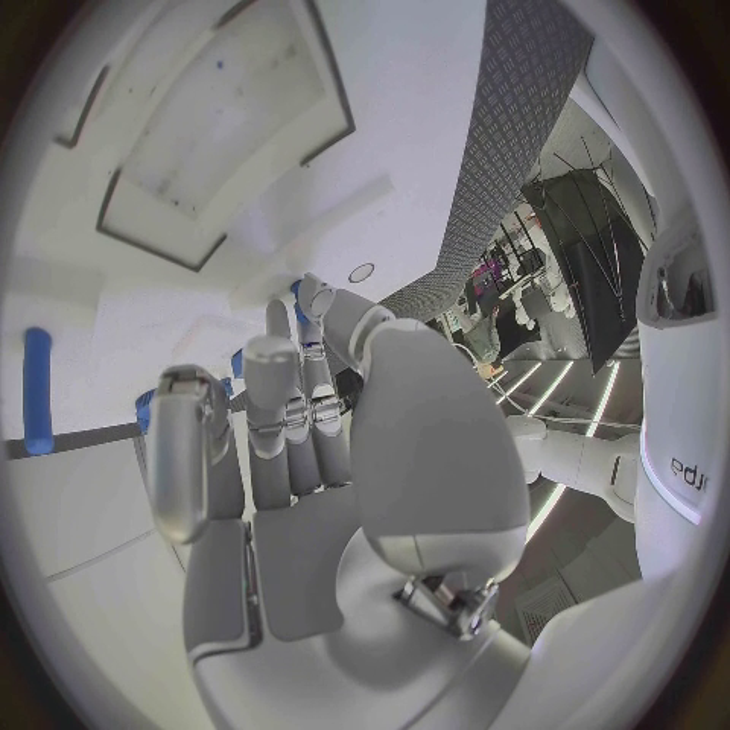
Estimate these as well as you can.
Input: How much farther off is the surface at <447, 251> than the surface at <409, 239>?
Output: 6.1 cm
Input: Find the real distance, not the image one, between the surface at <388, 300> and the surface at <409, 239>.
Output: 11.5 cm
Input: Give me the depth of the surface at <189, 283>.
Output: 7.9 cm
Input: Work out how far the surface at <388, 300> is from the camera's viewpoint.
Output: 26.3 cm
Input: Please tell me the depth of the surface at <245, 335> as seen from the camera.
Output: 15.0 cm
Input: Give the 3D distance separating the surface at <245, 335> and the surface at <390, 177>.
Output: 13.7 cm
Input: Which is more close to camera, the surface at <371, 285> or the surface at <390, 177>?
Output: the surface at <390, 177>
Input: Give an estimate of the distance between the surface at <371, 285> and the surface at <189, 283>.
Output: 14.9 cm
